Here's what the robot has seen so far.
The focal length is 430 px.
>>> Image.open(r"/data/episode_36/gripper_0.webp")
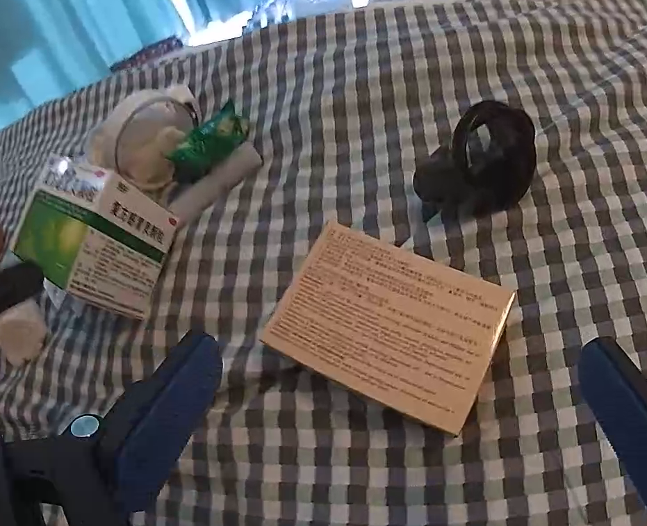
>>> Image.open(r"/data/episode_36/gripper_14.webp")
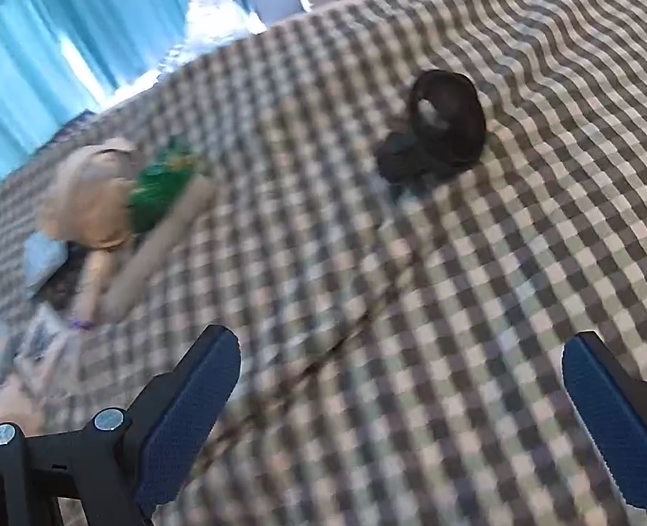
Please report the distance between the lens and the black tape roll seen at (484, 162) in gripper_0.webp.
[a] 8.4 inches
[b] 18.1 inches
[a]
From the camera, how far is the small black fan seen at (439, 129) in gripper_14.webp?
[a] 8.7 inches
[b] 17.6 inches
[a]
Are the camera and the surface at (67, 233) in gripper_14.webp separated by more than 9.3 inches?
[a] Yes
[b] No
[a]
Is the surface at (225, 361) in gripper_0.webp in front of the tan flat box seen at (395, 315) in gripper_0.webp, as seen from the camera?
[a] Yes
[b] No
[b]
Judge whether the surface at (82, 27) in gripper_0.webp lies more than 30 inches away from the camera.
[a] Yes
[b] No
[a]
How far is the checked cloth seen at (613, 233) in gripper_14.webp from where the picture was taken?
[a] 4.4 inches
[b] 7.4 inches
[b]
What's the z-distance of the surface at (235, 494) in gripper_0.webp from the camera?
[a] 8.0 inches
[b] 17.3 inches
[a]
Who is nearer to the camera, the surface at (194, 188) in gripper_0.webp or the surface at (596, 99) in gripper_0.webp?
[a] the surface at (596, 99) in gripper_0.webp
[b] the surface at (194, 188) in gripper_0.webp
[a]
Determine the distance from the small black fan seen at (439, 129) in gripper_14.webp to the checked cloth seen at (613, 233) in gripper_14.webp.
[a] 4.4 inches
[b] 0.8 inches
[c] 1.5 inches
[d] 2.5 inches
[a]
